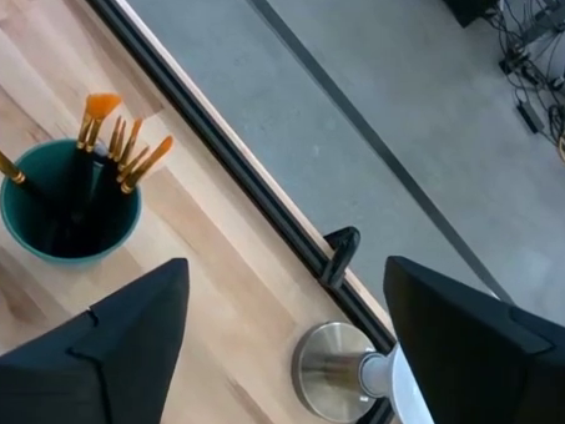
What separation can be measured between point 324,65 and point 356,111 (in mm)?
246

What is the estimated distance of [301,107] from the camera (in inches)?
65.17

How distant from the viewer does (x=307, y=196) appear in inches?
60.42

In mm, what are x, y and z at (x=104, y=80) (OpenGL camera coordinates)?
(-191, 141, -422)

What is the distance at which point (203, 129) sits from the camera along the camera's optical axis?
44.4 cm

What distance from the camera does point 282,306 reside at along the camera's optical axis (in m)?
0.437

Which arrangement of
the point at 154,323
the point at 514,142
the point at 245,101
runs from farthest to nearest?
the point at 514,142 → the point at 245,101 → the point at 154,323

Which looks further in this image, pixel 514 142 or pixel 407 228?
pixel 514 142

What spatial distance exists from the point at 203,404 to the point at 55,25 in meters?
0.415

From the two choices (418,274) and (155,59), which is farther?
(155,59)

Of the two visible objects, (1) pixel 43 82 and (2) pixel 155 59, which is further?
(2) pixel 155 59

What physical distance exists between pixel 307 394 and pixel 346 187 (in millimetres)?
1280

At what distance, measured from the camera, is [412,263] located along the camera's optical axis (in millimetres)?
100

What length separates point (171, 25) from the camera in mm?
1496

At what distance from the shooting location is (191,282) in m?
0.401

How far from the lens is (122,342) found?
2.54 inches

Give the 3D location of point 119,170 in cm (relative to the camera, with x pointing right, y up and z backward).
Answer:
(-11.5, 2.9, -27.8)

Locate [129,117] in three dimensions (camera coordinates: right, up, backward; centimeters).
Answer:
(-16.3, 10.0, -42.1)

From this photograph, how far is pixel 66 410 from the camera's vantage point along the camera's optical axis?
49 millimetres

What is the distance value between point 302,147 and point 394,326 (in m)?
1.518

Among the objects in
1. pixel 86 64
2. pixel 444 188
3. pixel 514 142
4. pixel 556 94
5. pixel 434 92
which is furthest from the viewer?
pixel 556 94

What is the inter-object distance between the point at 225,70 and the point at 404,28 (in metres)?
1.110

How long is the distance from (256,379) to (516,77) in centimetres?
264.8
